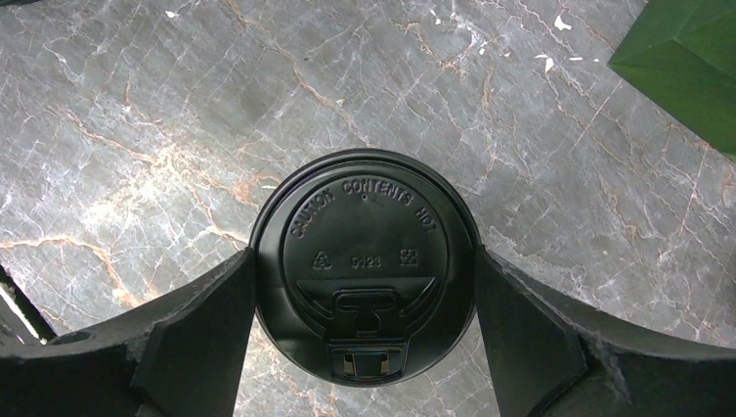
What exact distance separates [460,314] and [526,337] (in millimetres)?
53

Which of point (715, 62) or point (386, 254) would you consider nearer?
point (386, 254)

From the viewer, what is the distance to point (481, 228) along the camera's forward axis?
10.16 inches

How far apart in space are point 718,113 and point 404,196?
8.28 inches

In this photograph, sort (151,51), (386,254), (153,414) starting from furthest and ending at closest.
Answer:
(151,51), (386,254), (153,414)

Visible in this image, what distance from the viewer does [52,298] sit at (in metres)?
0.242

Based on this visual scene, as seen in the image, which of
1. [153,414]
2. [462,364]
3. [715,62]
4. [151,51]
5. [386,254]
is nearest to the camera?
[153,414]

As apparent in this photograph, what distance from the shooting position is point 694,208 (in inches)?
10.54

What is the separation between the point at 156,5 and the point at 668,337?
273 mm

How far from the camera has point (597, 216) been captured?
0.263m

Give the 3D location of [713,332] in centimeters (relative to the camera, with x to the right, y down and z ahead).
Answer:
(22.8, 8.2, 27.4)

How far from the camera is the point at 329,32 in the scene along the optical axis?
244mm

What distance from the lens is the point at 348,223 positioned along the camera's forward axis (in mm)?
148

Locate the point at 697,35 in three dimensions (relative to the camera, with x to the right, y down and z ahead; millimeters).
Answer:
(155, -81, 196)

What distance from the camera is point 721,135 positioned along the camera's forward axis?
0.251 meters

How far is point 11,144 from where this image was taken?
0.235 metres

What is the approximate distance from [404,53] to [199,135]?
127 millimetres

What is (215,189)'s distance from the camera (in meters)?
0.245

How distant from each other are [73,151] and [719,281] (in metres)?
0.406

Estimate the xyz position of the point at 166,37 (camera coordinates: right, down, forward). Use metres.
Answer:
(-0.113, -0.096, 0.238)

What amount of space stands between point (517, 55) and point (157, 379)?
0.250 metres

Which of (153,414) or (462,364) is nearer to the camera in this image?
(153,414)
